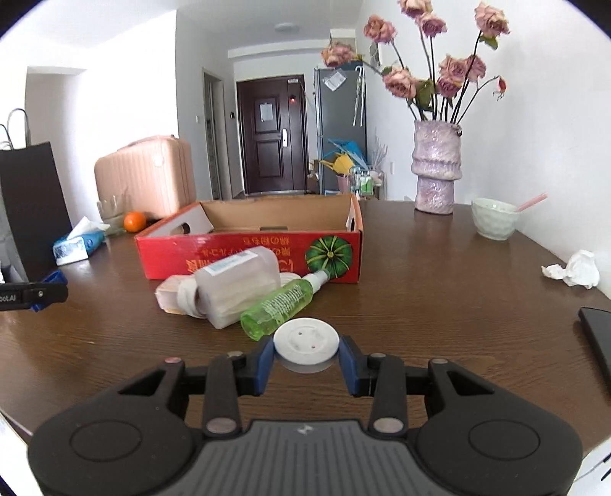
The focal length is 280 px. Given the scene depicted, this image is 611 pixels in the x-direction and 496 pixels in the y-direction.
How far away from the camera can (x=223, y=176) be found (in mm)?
3983

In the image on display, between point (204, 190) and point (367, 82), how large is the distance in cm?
235.6

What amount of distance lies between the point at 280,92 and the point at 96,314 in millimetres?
4960

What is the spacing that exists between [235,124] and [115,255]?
4.612 metres

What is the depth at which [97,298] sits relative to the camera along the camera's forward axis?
0.352 m

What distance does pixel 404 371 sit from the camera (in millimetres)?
83

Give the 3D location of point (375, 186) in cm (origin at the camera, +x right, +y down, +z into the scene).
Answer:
(54.6, -70.5, 213.9)

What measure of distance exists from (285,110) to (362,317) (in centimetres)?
492.4

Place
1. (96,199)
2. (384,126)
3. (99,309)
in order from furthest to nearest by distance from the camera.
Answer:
(96,199)
(384,126)
(99,309)

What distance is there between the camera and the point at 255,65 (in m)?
3.846

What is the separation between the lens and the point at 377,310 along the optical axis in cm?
30.8

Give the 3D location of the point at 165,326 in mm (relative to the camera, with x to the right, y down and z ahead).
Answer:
(-161, 58, 294)

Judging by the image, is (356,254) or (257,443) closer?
(257,443)

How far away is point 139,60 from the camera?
6.654 feet

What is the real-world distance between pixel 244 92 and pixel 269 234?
5.011 metres

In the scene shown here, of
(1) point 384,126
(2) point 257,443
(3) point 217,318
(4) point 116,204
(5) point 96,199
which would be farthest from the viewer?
(5) point 96,199

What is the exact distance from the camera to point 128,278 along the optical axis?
1.341ft

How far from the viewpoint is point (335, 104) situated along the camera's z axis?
2.743 metres

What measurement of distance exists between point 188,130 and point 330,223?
3014 millimetres

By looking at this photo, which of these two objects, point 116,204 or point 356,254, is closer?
point 356,254

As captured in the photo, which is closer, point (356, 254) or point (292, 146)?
point (356, 254)

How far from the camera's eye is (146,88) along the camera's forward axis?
2.200 metres

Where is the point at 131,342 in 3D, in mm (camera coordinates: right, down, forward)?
(-196, 75, 267)
